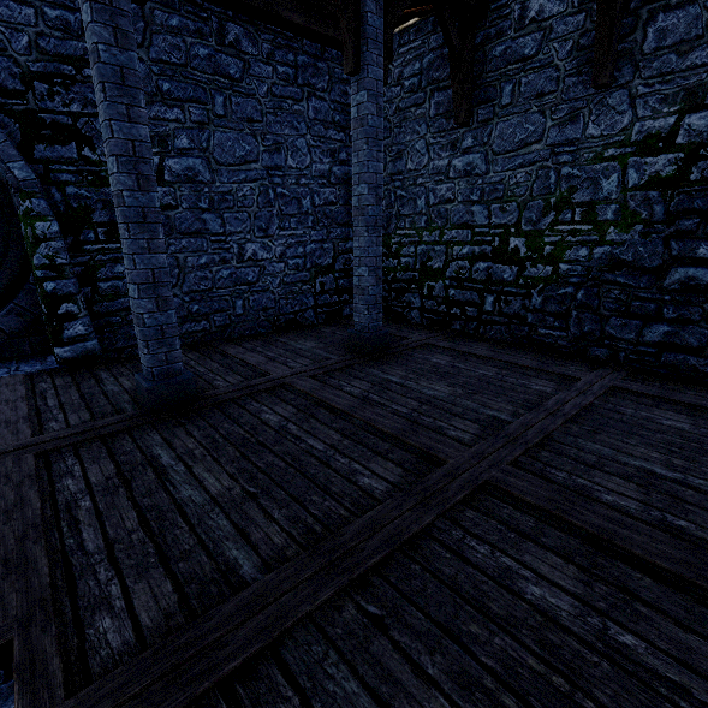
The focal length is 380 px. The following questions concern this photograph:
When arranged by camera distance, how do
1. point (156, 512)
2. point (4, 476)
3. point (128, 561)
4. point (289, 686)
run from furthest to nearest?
point (4, 476)
point (156, 512)
point (128, 561)
point (289, 686)

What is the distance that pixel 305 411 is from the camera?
441cm

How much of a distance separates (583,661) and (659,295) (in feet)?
17.2

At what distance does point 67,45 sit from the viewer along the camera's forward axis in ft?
17.4

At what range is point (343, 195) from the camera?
8.82 meters

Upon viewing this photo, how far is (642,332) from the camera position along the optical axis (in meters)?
5.44

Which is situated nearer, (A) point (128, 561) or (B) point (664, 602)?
(B) point (664, 602)

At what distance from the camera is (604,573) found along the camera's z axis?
2226mm

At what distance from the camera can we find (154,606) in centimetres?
208

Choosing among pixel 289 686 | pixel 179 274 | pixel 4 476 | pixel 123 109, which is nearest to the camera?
pixel 289 686

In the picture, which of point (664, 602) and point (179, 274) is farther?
point (179, 274)

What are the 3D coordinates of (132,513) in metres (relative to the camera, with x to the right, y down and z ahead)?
(-1.60, 1.15, 2.79)

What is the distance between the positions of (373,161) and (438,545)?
5217 mm

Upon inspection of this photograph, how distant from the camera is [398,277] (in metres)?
9.03

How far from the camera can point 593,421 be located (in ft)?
13.4

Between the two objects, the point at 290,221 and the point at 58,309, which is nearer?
the point at 58,309

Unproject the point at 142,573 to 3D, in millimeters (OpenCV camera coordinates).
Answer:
(-1248, 1294, 2285)

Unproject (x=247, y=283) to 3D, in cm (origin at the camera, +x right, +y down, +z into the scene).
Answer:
(-215, -143, 773)

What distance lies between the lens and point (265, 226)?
25.4 feet

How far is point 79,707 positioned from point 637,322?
6.79 m

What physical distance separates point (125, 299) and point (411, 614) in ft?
21.1

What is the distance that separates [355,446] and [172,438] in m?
1.84

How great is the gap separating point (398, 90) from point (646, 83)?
181 inches
